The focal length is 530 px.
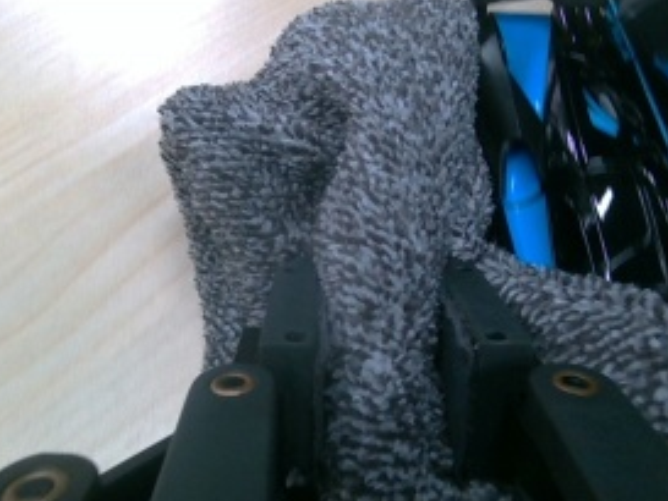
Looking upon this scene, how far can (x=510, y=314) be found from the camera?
0.241ft

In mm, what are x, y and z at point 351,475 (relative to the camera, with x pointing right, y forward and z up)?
(2, 69, -30)

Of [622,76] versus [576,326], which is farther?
[622,76]

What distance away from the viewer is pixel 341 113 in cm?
8.7

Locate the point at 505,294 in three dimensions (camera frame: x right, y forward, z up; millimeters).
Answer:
(28, 87, -7)

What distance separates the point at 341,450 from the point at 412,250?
0.03 m

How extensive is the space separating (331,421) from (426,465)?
0.55 inches

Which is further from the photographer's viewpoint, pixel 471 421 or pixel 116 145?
pixel 116 145

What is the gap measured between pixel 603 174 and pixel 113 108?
127mm

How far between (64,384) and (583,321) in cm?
10.6

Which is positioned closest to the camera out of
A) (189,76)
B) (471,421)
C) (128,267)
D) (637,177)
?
(471,421)

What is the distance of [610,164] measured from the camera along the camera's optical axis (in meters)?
0.11

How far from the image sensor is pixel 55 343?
0.396 ft

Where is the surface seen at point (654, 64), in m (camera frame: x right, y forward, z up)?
(0.074, 0.124, 0.043)

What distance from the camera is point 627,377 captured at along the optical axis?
0.07m

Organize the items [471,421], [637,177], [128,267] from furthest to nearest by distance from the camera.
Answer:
[128,267] > [637,177] > [471,421]

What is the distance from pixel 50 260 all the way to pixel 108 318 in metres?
0.02

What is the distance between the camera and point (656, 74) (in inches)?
4.82

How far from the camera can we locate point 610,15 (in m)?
0.13

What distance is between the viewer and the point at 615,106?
11.7 centimetres

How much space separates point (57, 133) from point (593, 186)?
136 mm

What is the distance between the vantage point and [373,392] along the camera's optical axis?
0.07 meters

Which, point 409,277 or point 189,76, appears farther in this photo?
point 189,76
